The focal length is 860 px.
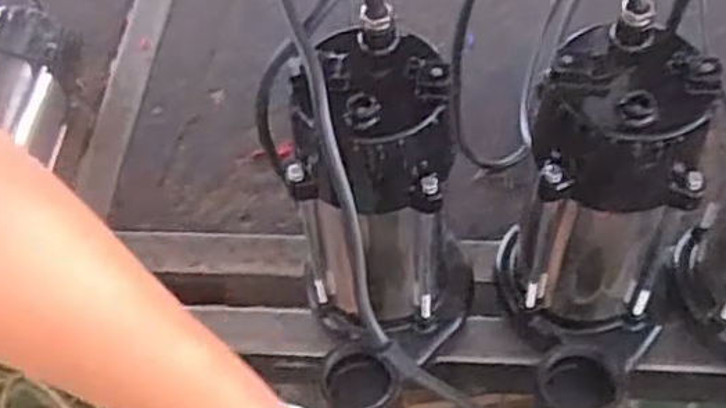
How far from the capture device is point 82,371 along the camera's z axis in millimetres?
394

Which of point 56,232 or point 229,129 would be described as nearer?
point 56,232

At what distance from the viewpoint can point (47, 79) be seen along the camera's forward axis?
0.71m

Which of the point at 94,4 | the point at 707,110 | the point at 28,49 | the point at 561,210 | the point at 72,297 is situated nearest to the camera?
the point at 72,297

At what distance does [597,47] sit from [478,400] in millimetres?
638

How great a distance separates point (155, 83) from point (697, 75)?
1.651 feet

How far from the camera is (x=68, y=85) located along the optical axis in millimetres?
746

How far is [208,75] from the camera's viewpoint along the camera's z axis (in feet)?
2.58

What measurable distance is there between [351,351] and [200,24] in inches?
15.84

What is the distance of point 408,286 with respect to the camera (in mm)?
578

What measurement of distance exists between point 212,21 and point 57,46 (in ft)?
0.56

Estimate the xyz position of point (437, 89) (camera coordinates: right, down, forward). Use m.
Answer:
(0.039, -0.060, 0.449)

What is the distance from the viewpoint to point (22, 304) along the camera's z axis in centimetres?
37.3

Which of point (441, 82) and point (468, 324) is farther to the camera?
point (468, 324)

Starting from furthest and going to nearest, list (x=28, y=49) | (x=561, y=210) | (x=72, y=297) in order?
(x=28, y=49) > (x=561, y=210) > (x=72, y=297)

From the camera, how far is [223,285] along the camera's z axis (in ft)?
2.20

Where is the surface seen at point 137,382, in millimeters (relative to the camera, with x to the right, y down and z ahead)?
(-105, 83, 401)

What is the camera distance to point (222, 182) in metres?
0.72

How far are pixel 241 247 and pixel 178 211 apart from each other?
6.7 centimetres

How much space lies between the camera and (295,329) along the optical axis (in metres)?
0.63

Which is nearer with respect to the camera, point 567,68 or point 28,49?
point 567,68

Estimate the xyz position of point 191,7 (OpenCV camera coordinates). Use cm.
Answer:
(-16.9, -19.4, 85.5)

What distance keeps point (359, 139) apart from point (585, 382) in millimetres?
286
